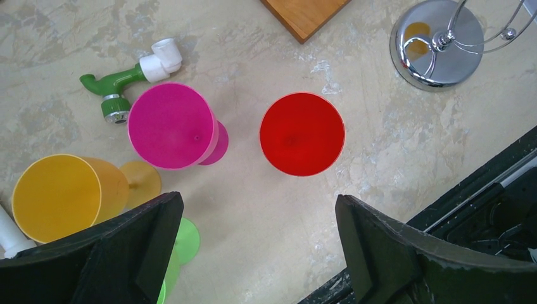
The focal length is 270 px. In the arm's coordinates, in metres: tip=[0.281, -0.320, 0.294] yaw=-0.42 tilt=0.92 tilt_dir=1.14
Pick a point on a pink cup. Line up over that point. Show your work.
Pink cup: at (178, 134)
Where the gripper would land: (261, 184)
Error right in the image: about -0.106 m
Error up in the image: about 0.065 m
Image right, in the arm's axes = (cos(yaw), sin(yaw)) = (cos(-0.42), sin(-0.42)) = (0.913, -0.408)
Image up, in the arm's axes = (-sin(yaw), cos(yaw)) = (0.408, 0.913)
Move = error right * image right + error up * image up = -0.106 * (0.913, -0.408) + 0.065 * (0.408, 0.913) = (-0.070, 0.103) m
Goal = tip + move = (0.281, -0.320) + (-0.070, 0.103) = (0.211, -0.217) m
Distance to move = sqrt((-0.070)^2 + 0.103^2) = 0.125 m
Lined up before the move (within 0.02 m)? 0.125 >= 0.02, so no
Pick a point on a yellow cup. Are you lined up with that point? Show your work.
Yellow cup: at (71, 188)
Where the gripper would land: (261, 184)
Error right in the image: about -0.212 m
Error up in the image: about -0.003 m
Image right, in the arm's axes = (cos(yaw), sin(yaw)) = (cos(-0.42), sin(-0.42)) = (0.913, -0.408)
Image up, in the arm's axes = (-sin(yaw), cos(yaw)) = (0.408, 0.913)
Move = error right * image right + error up * image up = -0.212 * (0.913, -0.408) + (-0.003) * (0.408, 0.913) = (-0.195, 0.084) m
Goal = tip + move = (0.281, -0.320) + (-0.195, 0.084) = (0.086, -0.236) m
Distance to move = sqrt((-0.195)^2 + 0.084^2) = 0.212 m
Lined up (within 0.02 m)? 0.212 >= 0.02, so no
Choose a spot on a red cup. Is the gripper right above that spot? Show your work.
Red cup: at (303, 128)
Where the gripper would land: (261, 184)
Error right in the image: about 0.049 m
Error up in the image: about 0.070 m
Image right, in the arm's axes = (cos(yaw), sin(yaw)) = (cos(-0.42), sin(-0.42)) = (0.913, -0.408)
Image up, in the arm's axes = (-sin(yaw), cos(yaw)) = (0.408, 0.913)
Move = error right * image right + error up * image up = 0.049 * (0.913, -0.408) + 0.070 * (0.408, 0.913) = (0.073, 0.044) m
Goal = tip + move = (0.281, -0.320) + (0.073, 0.044) = (0.354, -0.276) m
Distance to move = sqrt(0.073^2 + 0.044^2) = 0.085 m
Lined up (within 0.02 m)? 0.085 >= 0.02, so no
